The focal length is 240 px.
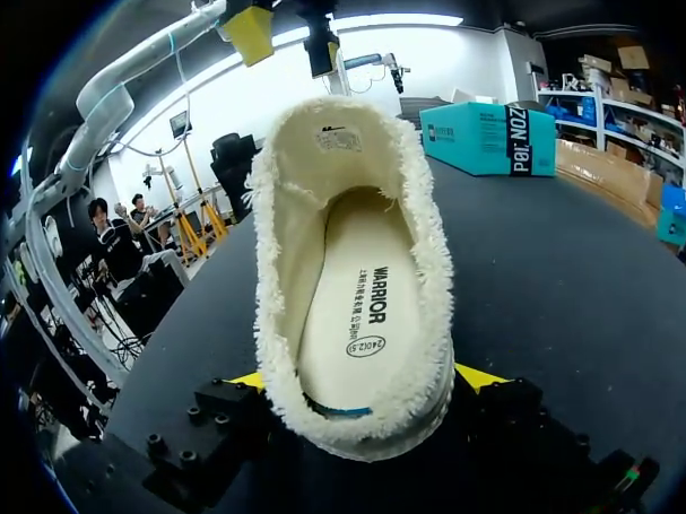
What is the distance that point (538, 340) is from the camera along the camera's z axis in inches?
3.70

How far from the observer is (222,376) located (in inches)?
4.97

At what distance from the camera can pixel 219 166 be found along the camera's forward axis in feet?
5.88

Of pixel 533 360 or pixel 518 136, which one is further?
pixel 518 136

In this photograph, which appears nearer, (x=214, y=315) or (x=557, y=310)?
(x=557, y=310)

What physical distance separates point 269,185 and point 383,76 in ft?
10.52

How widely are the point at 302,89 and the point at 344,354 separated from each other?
339.2cm

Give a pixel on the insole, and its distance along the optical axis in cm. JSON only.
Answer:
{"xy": [361, 314], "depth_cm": 10.2}

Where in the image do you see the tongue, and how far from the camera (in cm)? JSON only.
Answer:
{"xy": [340, 150], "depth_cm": 12.5}

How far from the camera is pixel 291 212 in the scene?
0.12m

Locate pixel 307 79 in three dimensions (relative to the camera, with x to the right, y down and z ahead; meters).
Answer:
(-0.517, -2.344, 2.469)

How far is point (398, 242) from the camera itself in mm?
129

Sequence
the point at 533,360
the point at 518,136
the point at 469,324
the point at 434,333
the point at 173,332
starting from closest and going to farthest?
the point at 434,333
the point at 533,360
the point at 469,324
the point at 173,332
the point at 518,136

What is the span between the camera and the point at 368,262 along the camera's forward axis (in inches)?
5.01

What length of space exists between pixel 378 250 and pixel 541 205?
28.5 cm

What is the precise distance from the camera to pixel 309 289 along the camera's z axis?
12.0 centimetres

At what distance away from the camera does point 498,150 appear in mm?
342

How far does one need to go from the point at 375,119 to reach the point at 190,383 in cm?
19.6

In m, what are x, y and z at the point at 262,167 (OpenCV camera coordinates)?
(-0.040, -0.045, 0.108)
